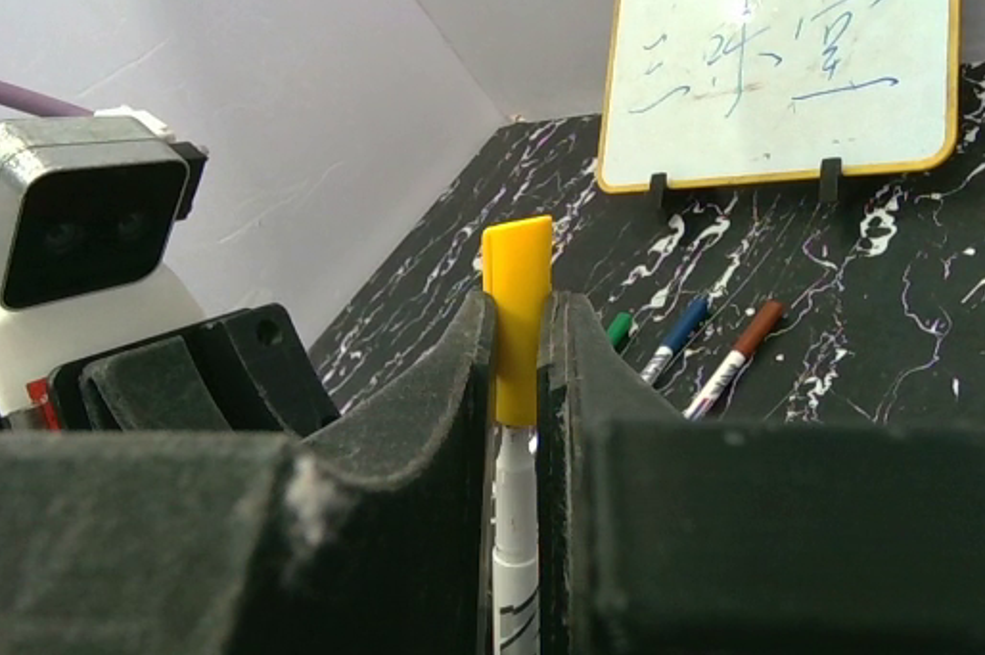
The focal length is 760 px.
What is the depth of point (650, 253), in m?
0.605
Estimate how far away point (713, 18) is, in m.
0.616
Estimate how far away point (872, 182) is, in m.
0.525
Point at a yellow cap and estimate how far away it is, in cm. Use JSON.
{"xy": [518, 244], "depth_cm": 14.1}
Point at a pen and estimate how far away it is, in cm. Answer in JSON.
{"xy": [769, 315], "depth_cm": 47.2}
